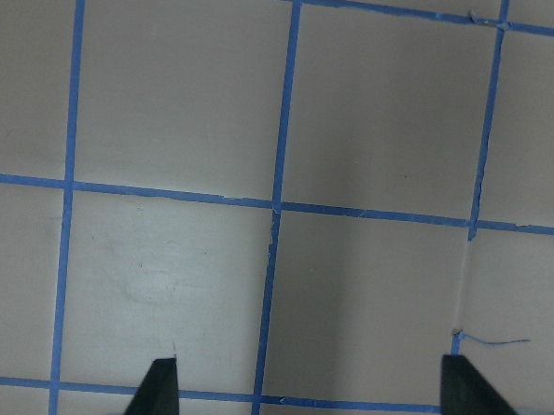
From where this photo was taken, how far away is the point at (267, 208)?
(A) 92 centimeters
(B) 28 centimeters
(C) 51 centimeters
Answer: C
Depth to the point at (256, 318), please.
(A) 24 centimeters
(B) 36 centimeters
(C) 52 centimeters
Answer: C
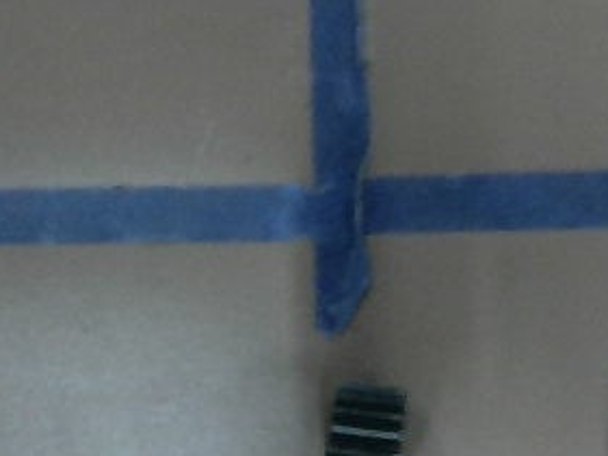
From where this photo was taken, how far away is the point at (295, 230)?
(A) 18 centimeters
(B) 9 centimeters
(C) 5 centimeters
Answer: A
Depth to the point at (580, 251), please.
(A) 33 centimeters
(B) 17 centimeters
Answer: B
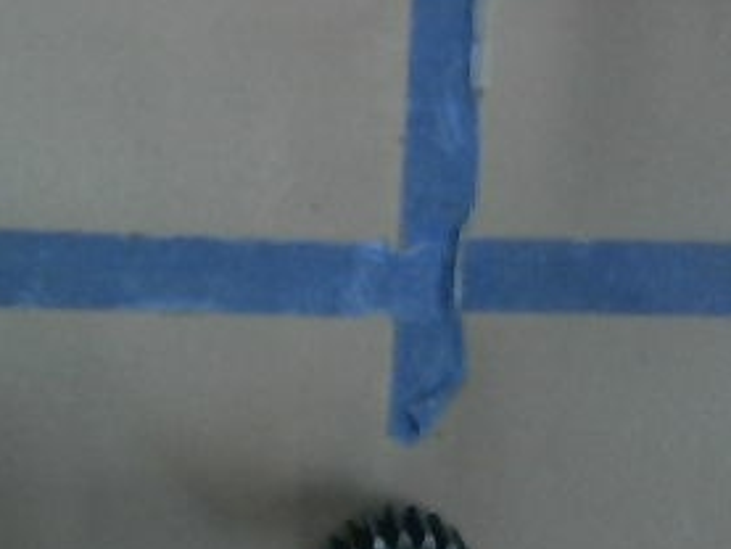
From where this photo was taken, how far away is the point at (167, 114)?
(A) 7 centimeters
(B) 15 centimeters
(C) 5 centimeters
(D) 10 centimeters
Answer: B
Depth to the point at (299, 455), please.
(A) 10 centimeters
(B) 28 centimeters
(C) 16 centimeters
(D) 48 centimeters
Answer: C
